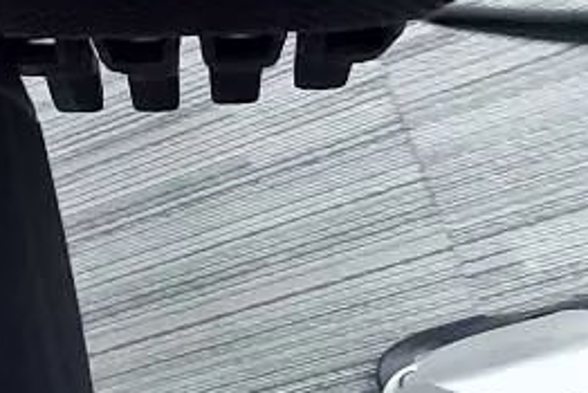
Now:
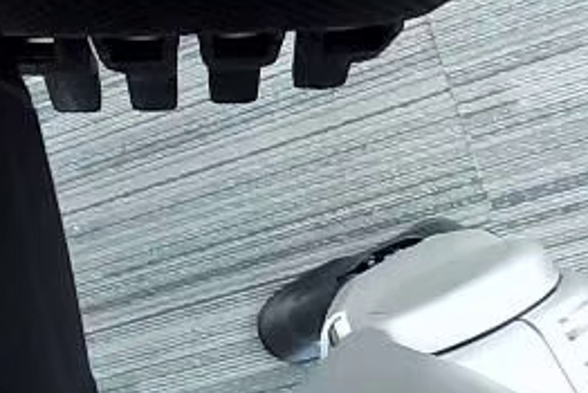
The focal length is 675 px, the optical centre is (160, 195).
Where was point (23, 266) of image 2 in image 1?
on the gripper
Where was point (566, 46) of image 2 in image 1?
[565, 208]
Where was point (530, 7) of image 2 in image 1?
[526, 167]
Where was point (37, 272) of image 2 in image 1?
on the gripper
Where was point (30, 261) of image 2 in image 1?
on the gripper
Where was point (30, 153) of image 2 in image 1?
on the gripper
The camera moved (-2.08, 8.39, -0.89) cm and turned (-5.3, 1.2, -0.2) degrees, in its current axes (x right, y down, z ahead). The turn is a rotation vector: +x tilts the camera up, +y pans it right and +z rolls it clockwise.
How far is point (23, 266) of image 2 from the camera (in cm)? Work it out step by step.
In image 1: it moves with the camera, so can't triangulate
Depth ≈ 6.6 cm
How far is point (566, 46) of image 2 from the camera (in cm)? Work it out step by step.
In image 1: (565, 208)
Lens distortion: small
Without the rotation = (565, 208) rotated by (5.3, -1.2, 0.2) degrees = (547, 147)
Parallax in y = 147 − 46 = 101 px
Pixels from centre = 147 − 195 = -48 px
Depth = (focal length × move down − pixels from centre × move ahead) / parallax = (675 × 8.39 − (-48) × (-0.89)) / 101 = (5663.25 − 42.72) / 101 = 5620.53 / 101 = 55.6 cm
